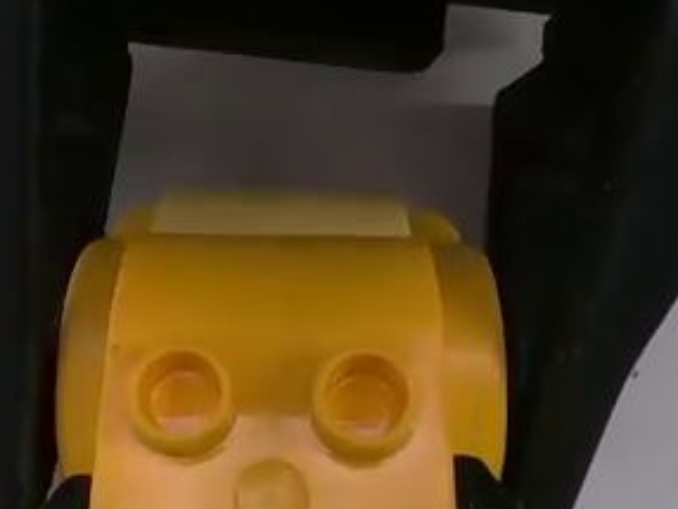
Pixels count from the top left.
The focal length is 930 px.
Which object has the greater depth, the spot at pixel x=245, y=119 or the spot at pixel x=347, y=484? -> The spot at pixel x=245, y=119.
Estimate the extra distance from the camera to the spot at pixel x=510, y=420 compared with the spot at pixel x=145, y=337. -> ~23 mm.
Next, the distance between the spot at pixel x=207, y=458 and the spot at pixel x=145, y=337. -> ~13 mm.
